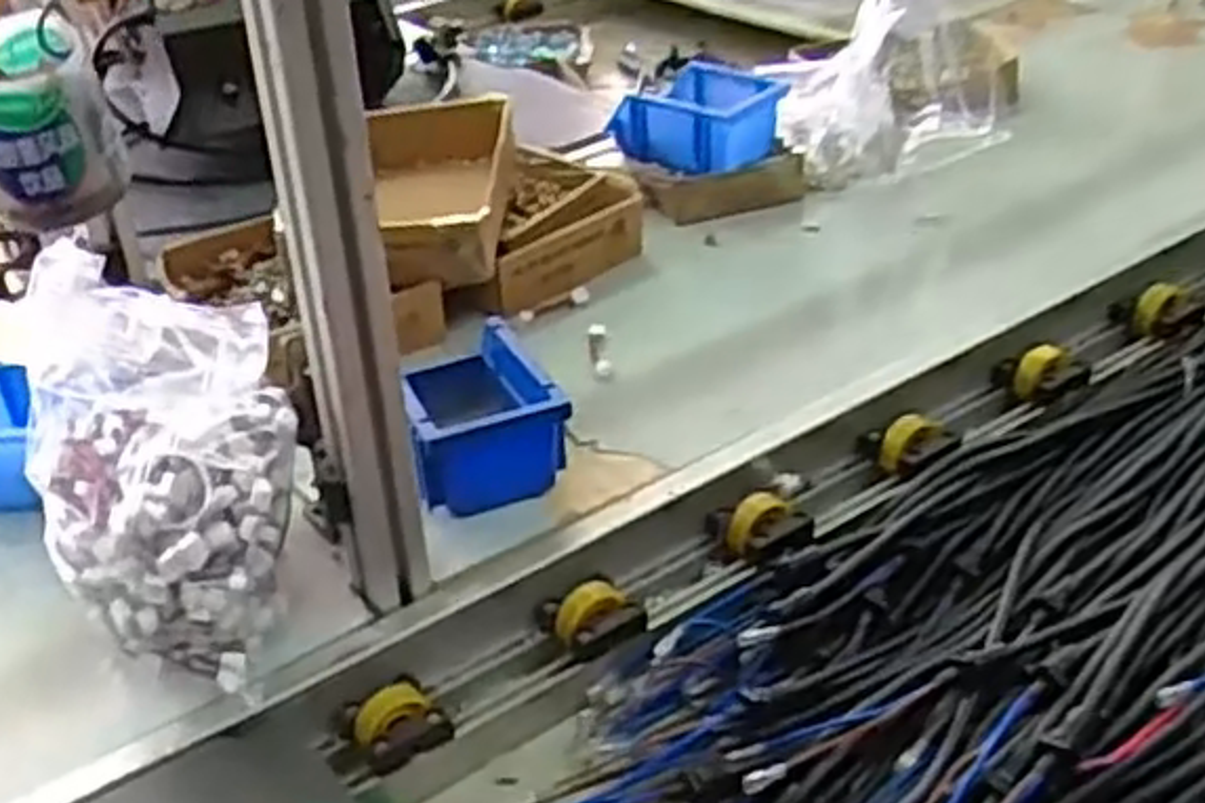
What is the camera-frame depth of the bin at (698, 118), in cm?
126.1
